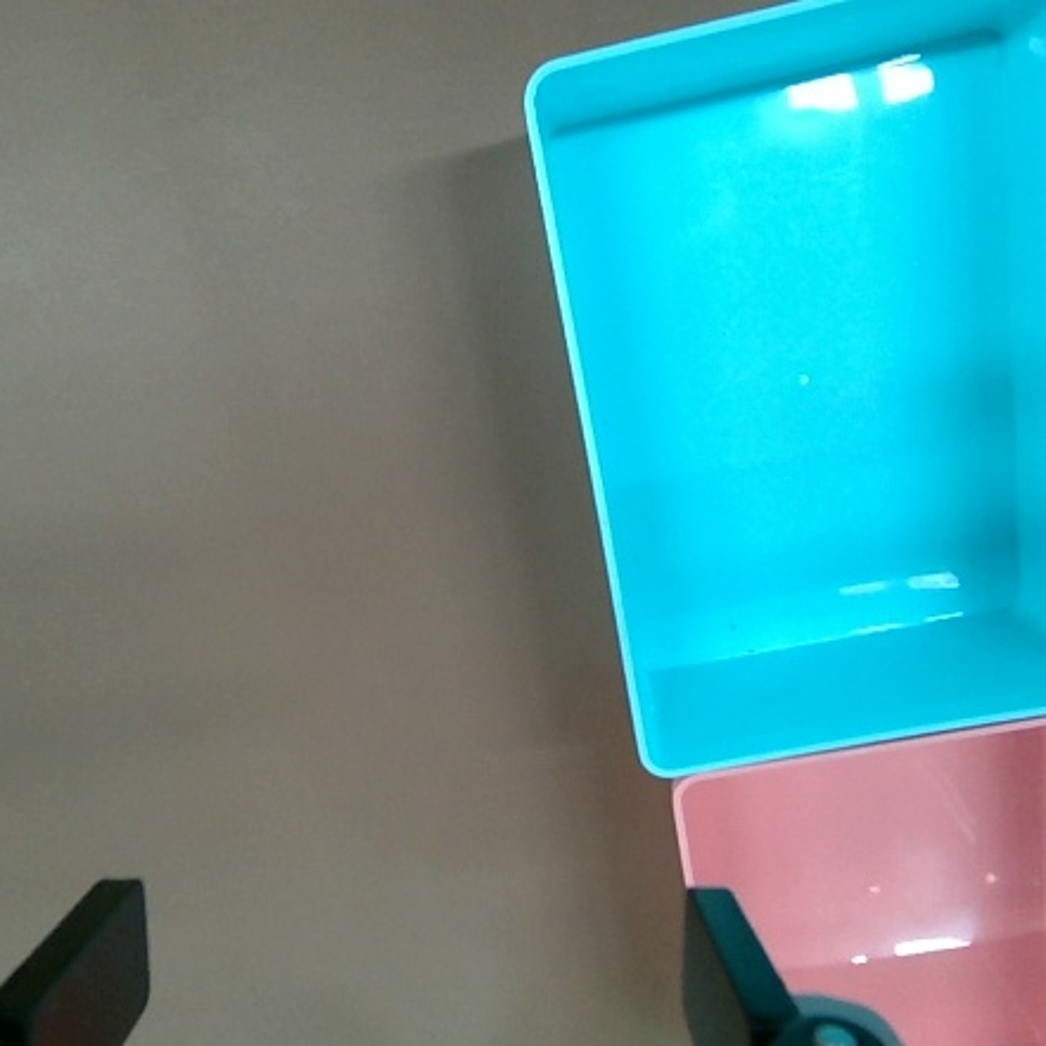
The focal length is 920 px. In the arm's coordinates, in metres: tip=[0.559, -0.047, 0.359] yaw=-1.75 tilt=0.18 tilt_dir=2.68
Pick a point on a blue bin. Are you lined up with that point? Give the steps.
Blue bin: at (855, 226)
Spot straight below the gripper: (491, 492)
Error right in the picture ≈ 0.187 m
Error up in the picture ≈ 0.139 m
Picture right, in the arm's axes = (cos(yaw), sin(yaw)) = (cos(-1.75), sin(-1.75)) = (-0.178, -0.984)
Picture up, in the arm's axes = (-sin(yaw), cos(yaw)) = (0.984, -0.178)
Move = error right × picture right + error up × picture up = 0.187 × (-0.178, -0.984) + 0.139 × (0.984, -0.178) = (0.103, -0.209) m
Target = tip + move = (0.559, -0.047) + (0.103, -0.209) = (0.662, -0.256) m
Length of the move = √(0.103² + (-0.209)²) = 0.233 m
Lined up (within 0.02 m)? 0.233 ≥ 0.02, so no
